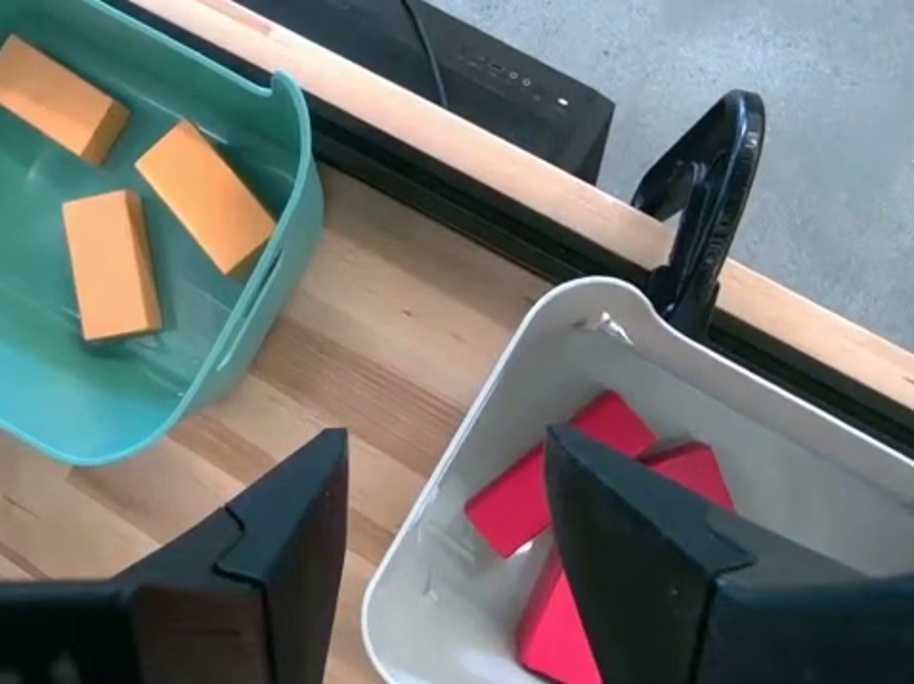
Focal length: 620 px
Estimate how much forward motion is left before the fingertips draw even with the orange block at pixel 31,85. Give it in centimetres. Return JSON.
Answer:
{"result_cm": 20.0}
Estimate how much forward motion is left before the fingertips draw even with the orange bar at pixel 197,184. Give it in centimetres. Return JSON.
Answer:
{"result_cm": 15.6}
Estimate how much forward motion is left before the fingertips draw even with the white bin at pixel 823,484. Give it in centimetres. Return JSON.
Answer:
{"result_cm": 11.4}
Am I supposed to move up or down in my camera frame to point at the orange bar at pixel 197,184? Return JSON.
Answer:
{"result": "up"}
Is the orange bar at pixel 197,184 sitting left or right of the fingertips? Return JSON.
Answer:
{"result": "left"}
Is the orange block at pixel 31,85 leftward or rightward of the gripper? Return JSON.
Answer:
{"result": "left"}
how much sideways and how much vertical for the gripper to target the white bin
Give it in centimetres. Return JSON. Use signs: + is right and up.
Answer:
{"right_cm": 15.9, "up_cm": -8.1}
